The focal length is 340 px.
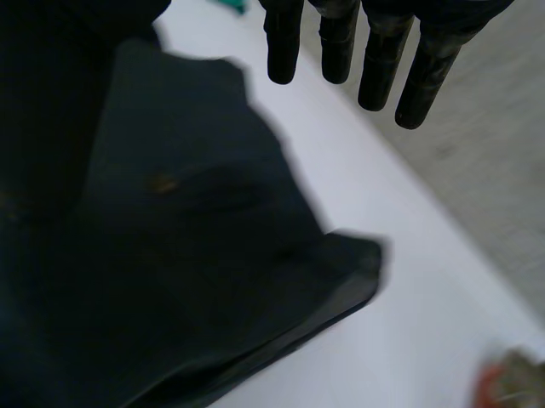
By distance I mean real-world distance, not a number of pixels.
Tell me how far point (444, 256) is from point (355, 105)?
0.349 m

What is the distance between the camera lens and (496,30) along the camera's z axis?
52.6 cm

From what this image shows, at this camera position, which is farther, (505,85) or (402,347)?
(505,85)

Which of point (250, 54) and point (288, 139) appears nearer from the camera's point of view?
point (288, 139)

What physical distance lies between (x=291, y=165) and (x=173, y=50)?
0.202m

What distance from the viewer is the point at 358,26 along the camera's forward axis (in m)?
0.657

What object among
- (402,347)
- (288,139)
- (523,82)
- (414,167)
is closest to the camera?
(402,347)

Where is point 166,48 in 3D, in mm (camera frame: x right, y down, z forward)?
(-124, -183, 401)

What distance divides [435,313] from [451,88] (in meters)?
0.398

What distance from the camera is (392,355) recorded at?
0.299 meters

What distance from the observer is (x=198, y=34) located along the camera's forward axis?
1.570 ft

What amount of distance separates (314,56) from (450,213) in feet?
1.403

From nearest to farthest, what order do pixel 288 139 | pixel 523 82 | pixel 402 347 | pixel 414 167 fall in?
pixel 402 347 < pixel 288 139 < pixel 523 82 < pixel 414 167

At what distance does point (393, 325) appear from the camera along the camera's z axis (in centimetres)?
32.7

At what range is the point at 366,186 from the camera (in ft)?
1.618

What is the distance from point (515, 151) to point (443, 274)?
0.253m

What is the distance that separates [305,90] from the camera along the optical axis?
59.5cm

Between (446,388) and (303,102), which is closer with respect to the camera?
(446,388)

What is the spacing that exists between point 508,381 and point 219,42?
0.535 meters

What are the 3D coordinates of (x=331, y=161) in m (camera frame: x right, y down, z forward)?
(0.088, -0.057, 0.477)

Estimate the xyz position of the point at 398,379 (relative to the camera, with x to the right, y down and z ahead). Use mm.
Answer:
(110, 153, 286)

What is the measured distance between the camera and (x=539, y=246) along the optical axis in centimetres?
54.5

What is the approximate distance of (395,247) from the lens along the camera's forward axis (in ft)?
1.409
